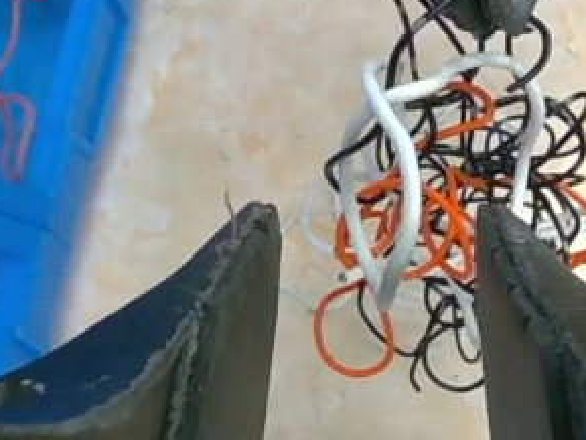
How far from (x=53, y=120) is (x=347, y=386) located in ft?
0.535

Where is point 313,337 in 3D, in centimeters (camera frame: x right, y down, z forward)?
(0.9, 4.9, 38.3)

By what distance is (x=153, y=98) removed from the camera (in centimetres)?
42.5

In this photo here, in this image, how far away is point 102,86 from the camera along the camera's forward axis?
1.304 ft

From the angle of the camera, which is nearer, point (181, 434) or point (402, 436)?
point (181, 434)

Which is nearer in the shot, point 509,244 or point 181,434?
point 181,434

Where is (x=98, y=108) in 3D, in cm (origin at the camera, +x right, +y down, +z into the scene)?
(-8.6, -5.0, 39.6)

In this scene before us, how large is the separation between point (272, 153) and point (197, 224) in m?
0.047

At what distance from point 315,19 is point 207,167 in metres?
0.091

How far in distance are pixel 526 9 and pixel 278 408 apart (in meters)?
0.262

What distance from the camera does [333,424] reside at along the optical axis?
0.371 metres

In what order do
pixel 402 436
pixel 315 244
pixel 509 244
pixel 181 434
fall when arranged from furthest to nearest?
pixel 315 244 > pixel 402 436 > pixel 509 244 > pixel 181 434

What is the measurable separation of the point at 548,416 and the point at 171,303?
0.145 ft

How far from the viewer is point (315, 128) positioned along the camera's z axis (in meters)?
0.410

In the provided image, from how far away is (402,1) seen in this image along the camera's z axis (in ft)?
1.387

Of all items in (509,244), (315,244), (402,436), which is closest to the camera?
(509,244)

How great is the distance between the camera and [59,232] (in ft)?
1.203

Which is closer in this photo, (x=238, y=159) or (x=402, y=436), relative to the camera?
(x=402, y=436)

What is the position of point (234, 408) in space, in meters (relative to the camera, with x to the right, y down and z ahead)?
(-0.007, 0.022, 0.106)

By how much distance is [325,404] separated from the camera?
1.228ft

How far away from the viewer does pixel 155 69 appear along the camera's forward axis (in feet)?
1.408

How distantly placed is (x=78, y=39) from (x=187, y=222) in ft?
0.307

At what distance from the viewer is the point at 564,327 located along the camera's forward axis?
9.1cm
